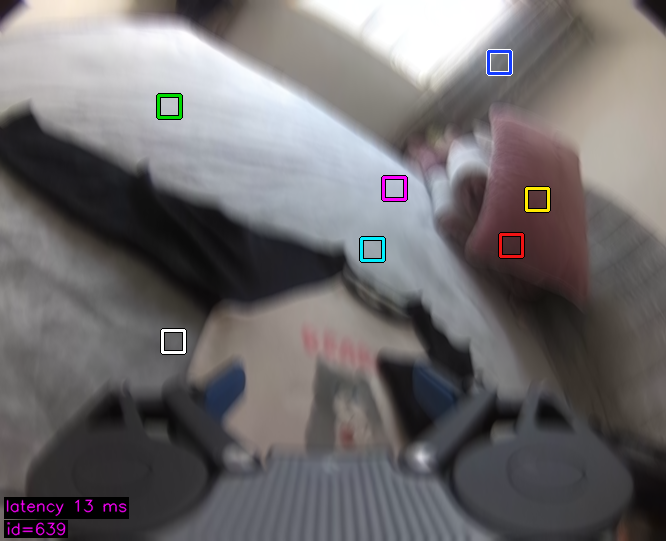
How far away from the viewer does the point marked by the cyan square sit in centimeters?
About 51.3 centimeters.
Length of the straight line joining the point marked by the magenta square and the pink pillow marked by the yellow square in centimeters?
About 43.3 centimeters.
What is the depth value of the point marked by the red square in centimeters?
About 71.9 centimeters.
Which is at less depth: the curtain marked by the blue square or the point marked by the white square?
The point marked by the white square.
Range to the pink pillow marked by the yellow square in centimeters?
About 68.6 centimeters.
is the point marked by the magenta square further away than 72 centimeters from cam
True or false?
True.
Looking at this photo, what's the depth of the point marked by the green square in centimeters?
About 41.7 centimeters.
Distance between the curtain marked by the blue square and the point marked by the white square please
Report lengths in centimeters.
About 252.9 centimeters.
